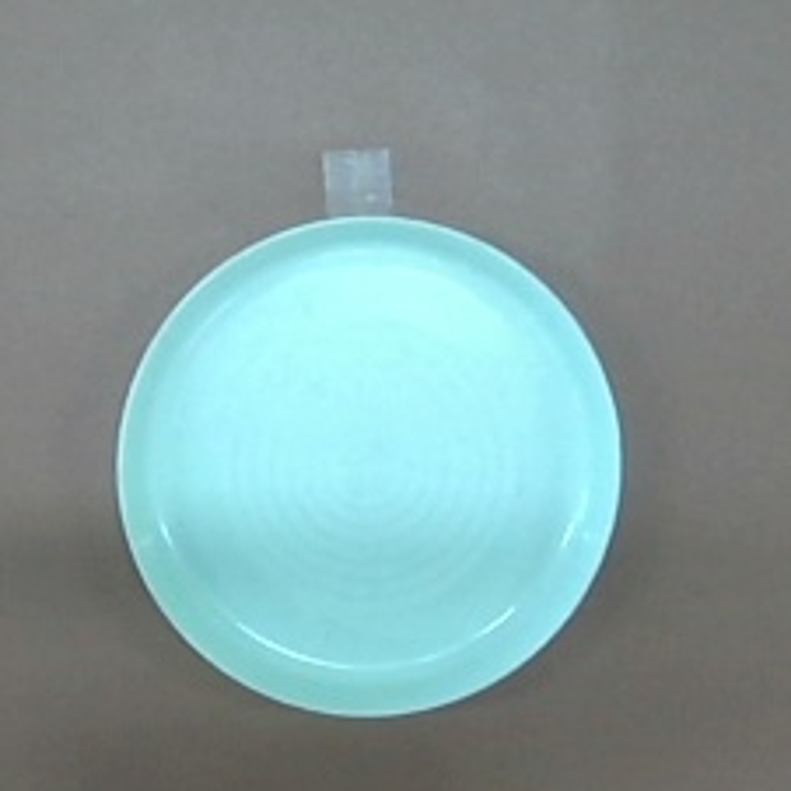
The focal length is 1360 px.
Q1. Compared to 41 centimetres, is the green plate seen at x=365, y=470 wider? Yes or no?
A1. no

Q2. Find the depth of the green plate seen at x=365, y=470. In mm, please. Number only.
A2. 512

